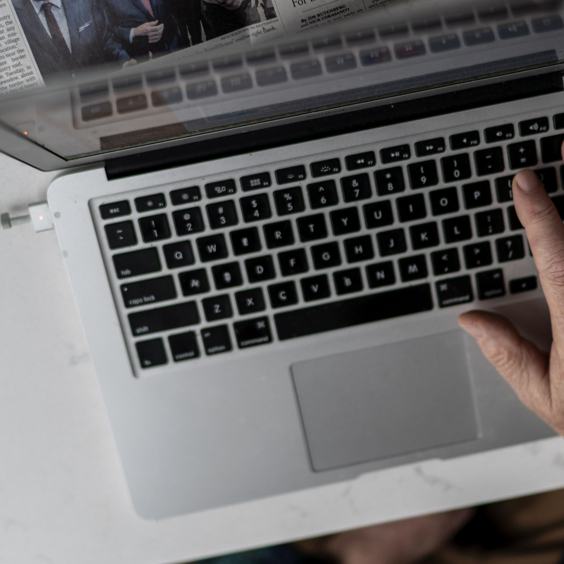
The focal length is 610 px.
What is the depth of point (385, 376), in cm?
36.9
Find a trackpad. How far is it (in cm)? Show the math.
Location: (386, 400)
Opposite edges: (303, 418), (469, 383)
Apparent size = sqrt((469 - 303)**2 + (418 - 383)**2) = 170 px
True size ~ 10.3 cm
Depth = focal length * true size / apparent size = 610 * 10.3 / 170 = 37.0 cm
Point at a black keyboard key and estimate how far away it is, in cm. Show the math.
Location: (353, 311)
Opposite edges: (277, 328), (431, 296)
Apparent size = sqrt((431 - 277)**2 + (328 - 296)**2) = 157 px
True size ~ 9.2 cm
Depth = focal length * true size / apparent size = 610 * 9.2 / 157 = 35.7 cm
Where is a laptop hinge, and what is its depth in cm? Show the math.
Location: (332, 123)
Opposite edges: (105, 167), (562, 79)
Apparent size = sqrt((562 - 105)**2 + (167 - 79)**2) = 465 px
True size ~ 26.1 cm
Depth = focal length * true size / apparent size = 610 * 26.1 / 465 = 34.2 cm
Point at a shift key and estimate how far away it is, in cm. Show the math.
Location: (164, 319)
Opposite edges: (130, 325), (197, 312)
Apparent size = sqrt((197 - 130)**2 + (325 - 312)**2) = 68 px
True size ~ 3.9 cm
Depth = focal length * true size / apparent size = 610 * 3.9 / 68 = 35.0 cm
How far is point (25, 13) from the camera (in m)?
0.34
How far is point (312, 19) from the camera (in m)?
0.35
